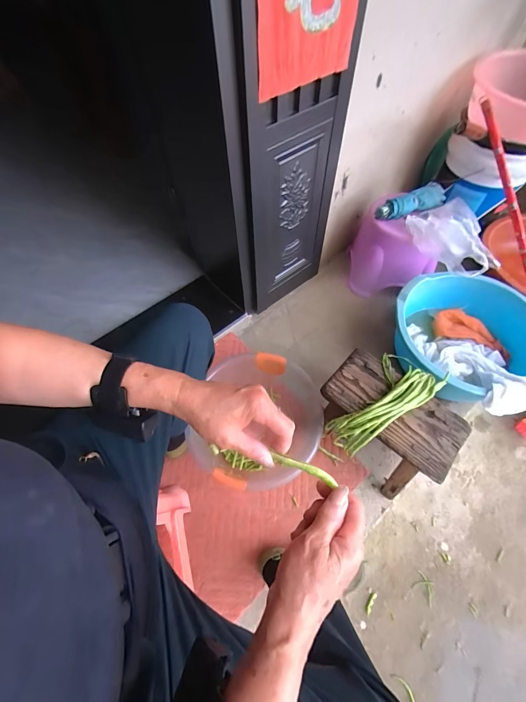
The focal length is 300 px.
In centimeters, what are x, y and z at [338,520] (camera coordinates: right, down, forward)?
(6.9, 15.5, 27.7)

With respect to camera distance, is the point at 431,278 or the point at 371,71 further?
the point at 431,278

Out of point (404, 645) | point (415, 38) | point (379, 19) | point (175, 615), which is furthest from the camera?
point (404, 645)

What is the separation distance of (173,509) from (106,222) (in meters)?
0.775

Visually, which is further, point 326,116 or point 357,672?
point 326,116

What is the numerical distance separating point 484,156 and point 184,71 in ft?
2.209

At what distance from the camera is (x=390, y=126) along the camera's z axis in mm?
657

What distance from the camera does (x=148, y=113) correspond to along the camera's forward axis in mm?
581

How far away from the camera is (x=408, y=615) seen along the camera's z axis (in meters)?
0.657

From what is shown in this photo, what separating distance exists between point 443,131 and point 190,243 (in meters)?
0.722

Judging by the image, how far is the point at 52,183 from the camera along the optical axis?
0.810 meters

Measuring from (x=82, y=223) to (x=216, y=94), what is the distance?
22.61 inches

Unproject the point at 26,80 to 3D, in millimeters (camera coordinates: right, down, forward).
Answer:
(-514, -587, 658)

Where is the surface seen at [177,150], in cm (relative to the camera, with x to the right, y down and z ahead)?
(-18.7, -43.7, 66.1)

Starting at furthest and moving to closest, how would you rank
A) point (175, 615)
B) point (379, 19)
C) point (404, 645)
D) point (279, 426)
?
point (404, 645), point (379, 19), point (175, 615), point (279, 426)

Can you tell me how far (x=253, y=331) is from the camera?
0.904m

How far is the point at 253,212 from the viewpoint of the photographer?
24.11 inches

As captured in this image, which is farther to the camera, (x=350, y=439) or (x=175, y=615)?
(x=350, y=439)

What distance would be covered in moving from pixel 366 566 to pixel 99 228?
1.115 metres

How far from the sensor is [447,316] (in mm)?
816

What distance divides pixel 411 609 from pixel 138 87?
1.148 m

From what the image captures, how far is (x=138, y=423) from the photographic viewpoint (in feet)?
1.067

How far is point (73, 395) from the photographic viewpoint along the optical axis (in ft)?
0.949
